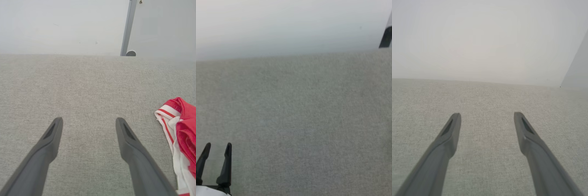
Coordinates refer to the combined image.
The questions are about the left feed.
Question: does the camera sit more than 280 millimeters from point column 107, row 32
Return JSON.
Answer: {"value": true}

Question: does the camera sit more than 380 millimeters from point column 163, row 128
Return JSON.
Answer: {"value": false}

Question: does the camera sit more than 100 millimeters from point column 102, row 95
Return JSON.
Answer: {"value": true}

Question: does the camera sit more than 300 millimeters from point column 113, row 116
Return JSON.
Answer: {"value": false}

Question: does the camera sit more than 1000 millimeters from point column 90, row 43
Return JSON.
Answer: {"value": false}

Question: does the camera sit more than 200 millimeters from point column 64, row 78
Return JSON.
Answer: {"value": true}

